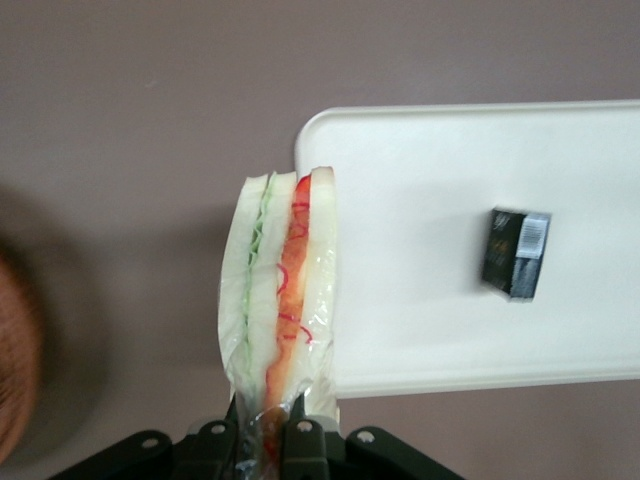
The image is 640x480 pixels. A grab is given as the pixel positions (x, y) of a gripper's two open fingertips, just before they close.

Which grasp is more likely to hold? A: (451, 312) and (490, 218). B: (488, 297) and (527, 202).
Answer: B

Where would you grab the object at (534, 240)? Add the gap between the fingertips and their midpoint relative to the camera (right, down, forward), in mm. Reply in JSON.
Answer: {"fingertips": [[495, 297], [525, 203]], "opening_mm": 86, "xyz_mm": [164, 6, 339]}

